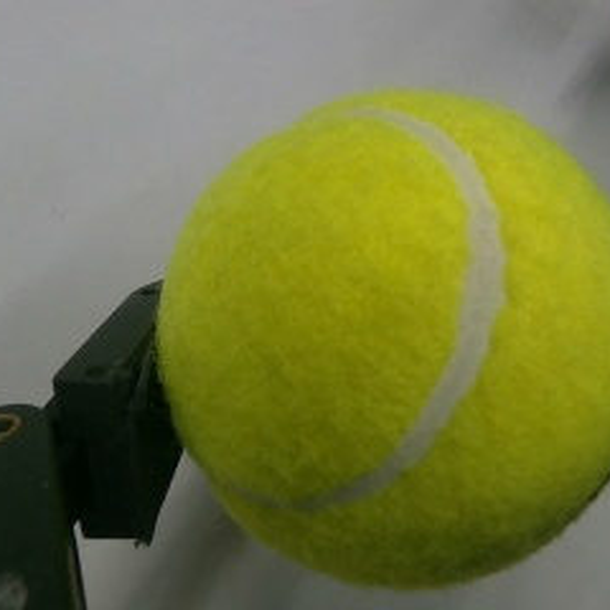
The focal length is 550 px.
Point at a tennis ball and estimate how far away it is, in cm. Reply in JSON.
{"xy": [407, 318], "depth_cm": 4.3}
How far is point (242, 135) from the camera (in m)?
0.178
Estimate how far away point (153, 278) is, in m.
0.152
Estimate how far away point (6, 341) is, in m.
0.137
